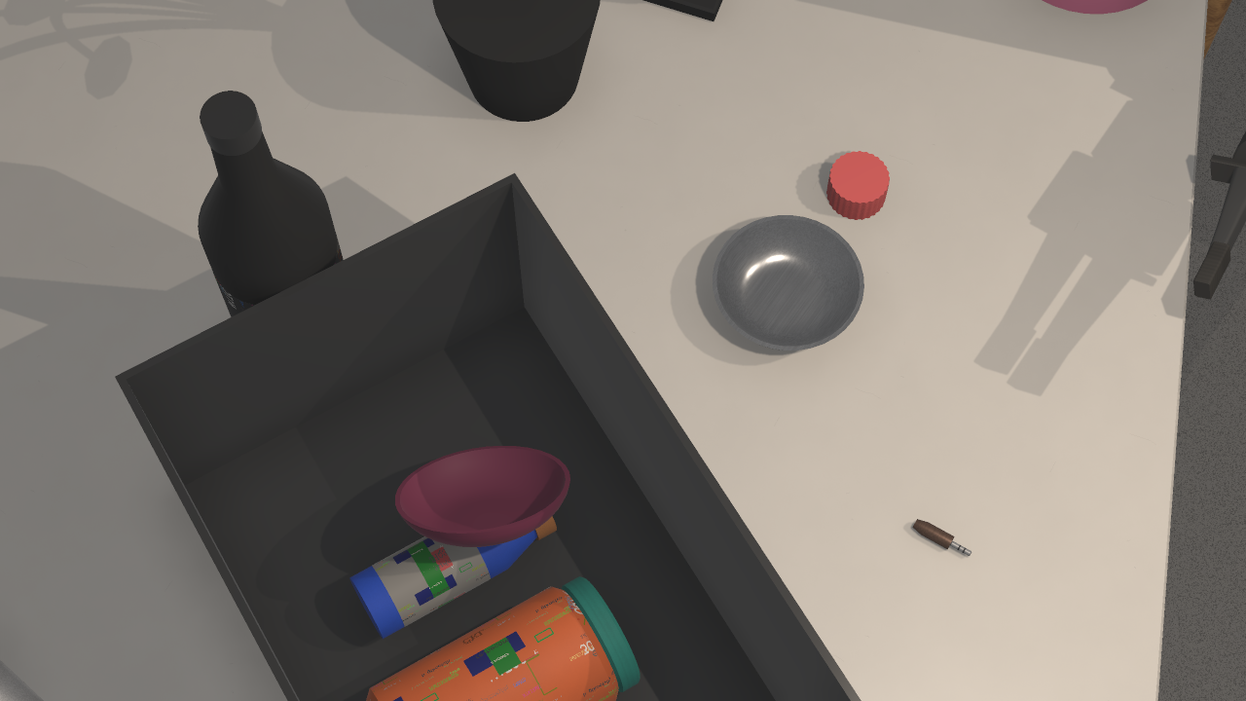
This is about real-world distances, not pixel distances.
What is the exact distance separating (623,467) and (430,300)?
0.165m

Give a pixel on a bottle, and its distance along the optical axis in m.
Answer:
(432,577), 1.220 m

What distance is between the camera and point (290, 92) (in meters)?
1.417

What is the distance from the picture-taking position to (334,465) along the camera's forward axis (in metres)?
1.294

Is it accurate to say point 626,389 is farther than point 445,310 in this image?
No

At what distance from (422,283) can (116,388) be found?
0.773ft

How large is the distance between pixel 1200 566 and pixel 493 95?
1.100m

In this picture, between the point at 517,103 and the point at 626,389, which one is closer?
the point at 626,389

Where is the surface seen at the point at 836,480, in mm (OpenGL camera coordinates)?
(138, -84, -1293)

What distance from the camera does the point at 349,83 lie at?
1.420m

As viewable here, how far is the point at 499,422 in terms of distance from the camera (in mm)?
1307

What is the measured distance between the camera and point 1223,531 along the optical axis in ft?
7.009

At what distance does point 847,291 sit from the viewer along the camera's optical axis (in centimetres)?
133.3

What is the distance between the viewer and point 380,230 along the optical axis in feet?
4.494

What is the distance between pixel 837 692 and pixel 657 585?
20.9 centimetres

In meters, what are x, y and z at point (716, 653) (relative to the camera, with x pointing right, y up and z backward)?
(0.058, -0.187, -1.241)

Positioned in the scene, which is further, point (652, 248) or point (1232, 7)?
point (1232, 7)

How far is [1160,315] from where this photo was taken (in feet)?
4.404
